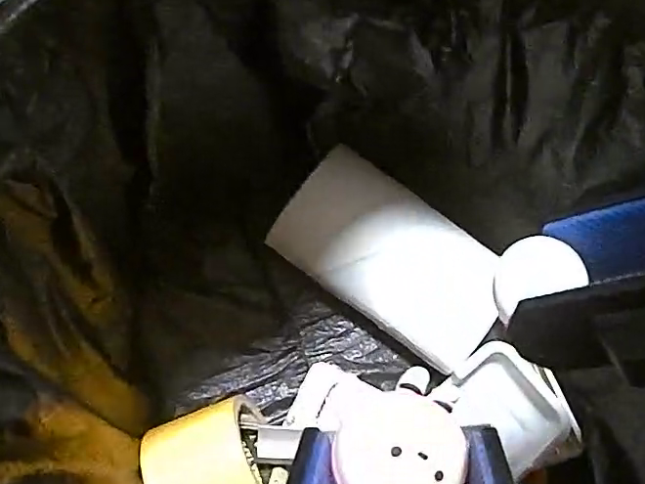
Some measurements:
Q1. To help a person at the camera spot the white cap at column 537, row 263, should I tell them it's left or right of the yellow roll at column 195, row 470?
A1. right

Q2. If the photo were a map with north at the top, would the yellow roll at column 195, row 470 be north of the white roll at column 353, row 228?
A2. no

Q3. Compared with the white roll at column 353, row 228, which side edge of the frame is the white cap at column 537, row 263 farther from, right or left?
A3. left

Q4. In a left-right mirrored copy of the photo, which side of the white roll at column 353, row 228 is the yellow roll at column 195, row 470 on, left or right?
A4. right

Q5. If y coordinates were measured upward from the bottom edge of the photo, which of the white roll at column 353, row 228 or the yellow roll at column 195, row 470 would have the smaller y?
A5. the yellow roll

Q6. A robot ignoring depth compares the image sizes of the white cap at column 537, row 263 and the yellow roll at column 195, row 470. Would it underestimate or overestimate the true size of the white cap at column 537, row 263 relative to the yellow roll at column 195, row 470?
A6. overestimate

